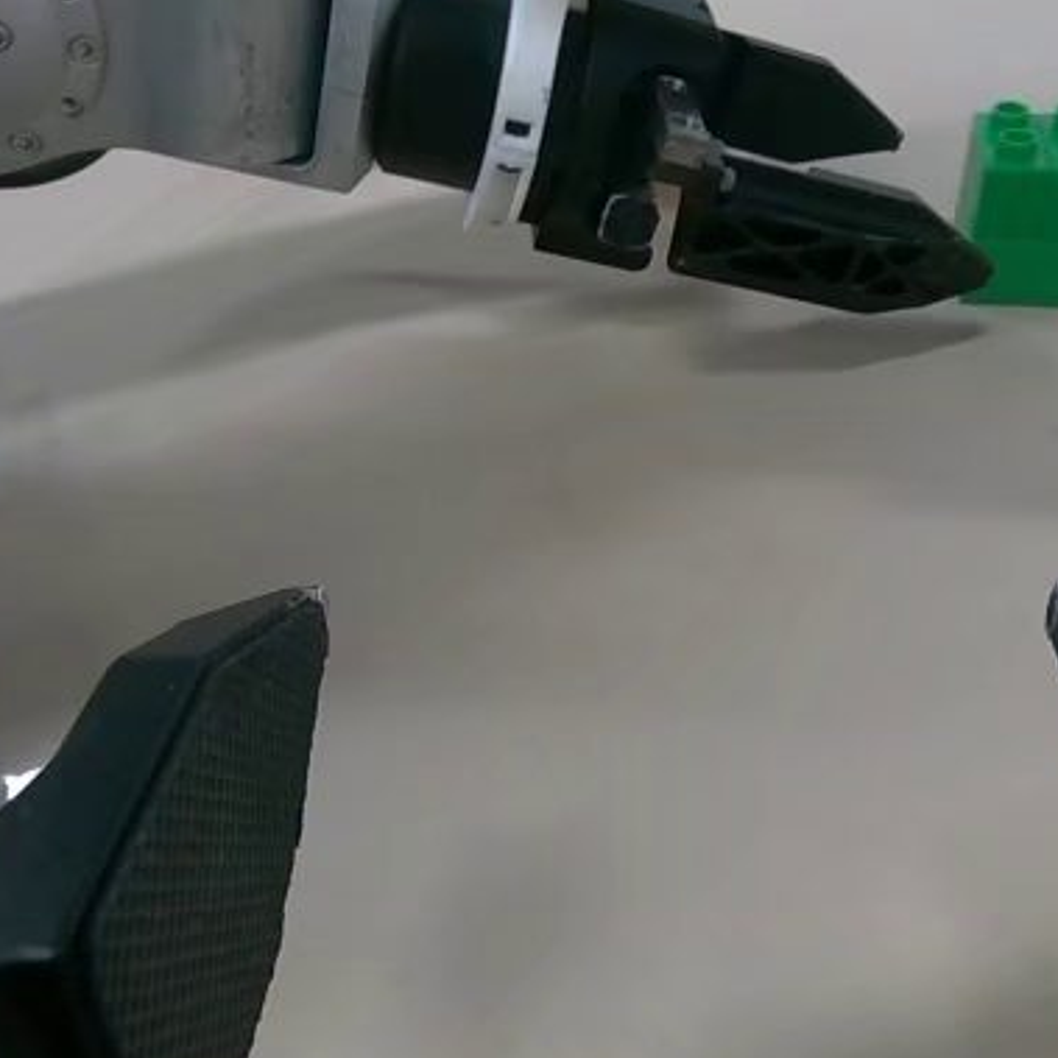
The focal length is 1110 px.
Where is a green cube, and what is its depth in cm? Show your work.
Location: (1039, 207)
Opposite edges: (1030, 304), (1041, 112)
Size in pixels = sqrt((1041 - 1030)^2 + (304 - 112)^2) = 192 px
Physical size: about 4.7 cm
Depth = focal length * physical size / size in pixels = 1110 * 4.7 / 192 = 27.2 cm
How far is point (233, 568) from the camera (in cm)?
22.6
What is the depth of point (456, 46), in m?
0.230
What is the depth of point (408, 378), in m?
0.268
